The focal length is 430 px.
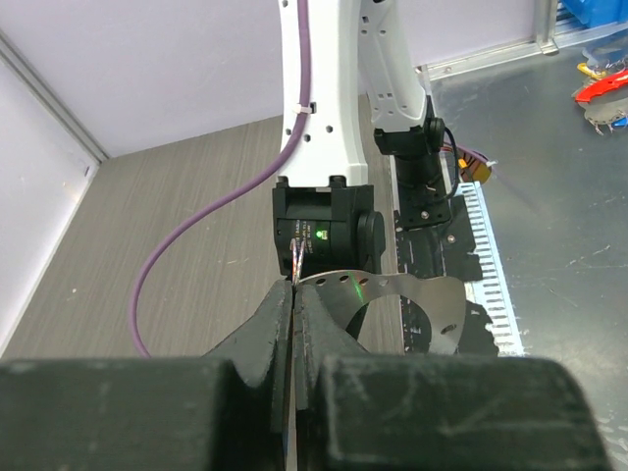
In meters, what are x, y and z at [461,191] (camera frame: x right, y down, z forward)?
(0.218, -0.065, 0.636)

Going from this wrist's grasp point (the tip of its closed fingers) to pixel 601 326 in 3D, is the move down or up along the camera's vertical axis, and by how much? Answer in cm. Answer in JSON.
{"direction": "down", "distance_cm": 7.9}

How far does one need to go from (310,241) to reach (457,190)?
1.267 feet

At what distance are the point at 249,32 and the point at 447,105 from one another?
0.399 meters

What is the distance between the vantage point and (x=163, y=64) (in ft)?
2.852

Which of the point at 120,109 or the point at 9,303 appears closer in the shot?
the point at 9,303

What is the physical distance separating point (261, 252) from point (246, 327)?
1.941ft

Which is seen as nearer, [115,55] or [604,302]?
[604,302]

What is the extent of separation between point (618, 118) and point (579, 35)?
241 millimetres

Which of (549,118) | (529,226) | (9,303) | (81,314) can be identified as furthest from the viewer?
(9,303)

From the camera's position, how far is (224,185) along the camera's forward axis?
0.826 meters

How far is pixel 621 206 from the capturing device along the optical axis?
21.35 inches

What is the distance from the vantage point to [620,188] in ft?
1.830

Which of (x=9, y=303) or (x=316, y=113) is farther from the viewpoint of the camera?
(x=9, y=303)

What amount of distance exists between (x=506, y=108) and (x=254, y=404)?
778mm

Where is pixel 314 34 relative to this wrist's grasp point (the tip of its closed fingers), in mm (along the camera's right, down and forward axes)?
(8, -161, 152)

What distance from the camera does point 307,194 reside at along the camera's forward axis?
0.327m

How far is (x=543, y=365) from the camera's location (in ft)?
0.116

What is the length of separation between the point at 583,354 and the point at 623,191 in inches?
9.33

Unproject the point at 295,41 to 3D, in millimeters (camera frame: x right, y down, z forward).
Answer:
(-13, -141, 309)

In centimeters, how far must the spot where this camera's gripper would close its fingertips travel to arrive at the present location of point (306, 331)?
5.2

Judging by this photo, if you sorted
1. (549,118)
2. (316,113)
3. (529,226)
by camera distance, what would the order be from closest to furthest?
1. (316,113)
2. (529,226)
3. (549,118)

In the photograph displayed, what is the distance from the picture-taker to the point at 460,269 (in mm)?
556

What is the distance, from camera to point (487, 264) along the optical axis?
0.549 m

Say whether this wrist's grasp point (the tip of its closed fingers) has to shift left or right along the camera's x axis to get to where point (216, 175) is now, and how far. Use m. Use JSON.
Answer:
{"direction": "left", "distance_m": 0.191}

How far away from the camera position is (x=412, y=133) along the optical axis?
0.546 metres

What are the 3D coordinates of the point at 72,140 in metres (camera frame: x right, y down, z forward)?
(-0.586, -0.229, 1.000)
